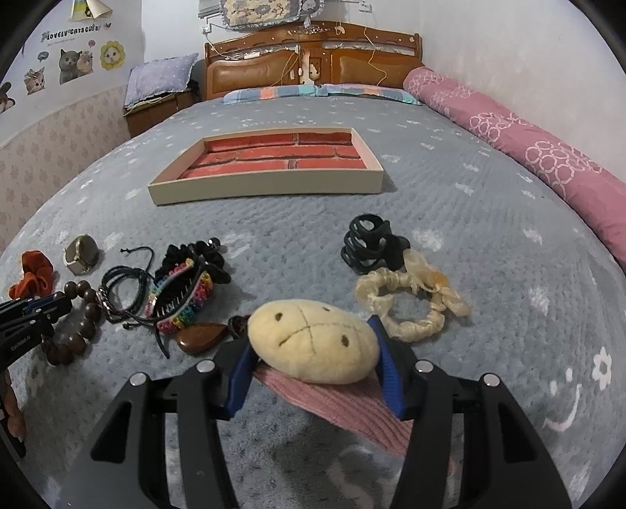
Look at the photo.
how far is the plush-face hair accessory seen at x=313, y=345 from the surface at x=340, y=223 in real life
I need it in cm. 19.1 cm.
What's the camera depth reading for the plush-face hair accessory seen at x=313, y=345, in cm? 7.9 cm.
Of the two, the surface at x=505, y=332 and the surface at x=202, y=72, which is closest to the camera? The surface at x=505, y=332.
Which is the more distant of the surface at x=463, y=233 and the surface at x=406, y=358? The surface at x=463, y=233.
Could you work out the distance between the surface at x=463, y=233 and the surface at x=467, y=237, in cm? 0.7 cm.
